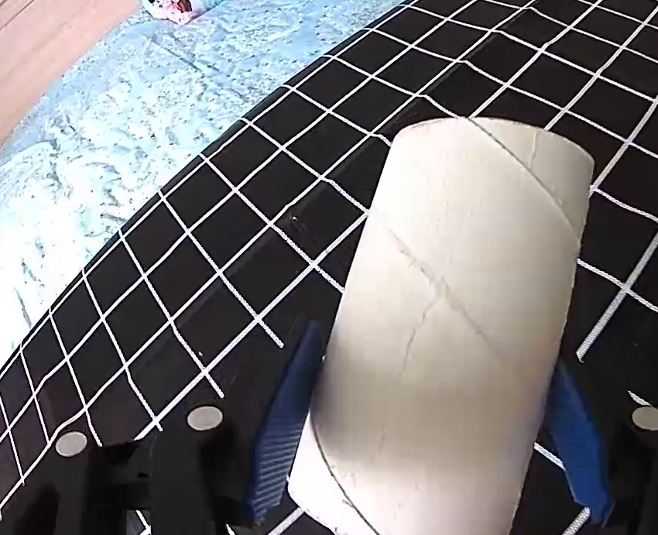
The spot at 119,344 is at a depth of 0.29m.
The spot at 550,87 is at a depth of 0.27m.
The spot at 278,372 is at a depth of 0.10m.
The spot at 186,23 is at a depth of 1.16m.
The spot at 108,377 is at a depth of 0.28m.
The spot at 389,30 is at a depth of 0.36m.
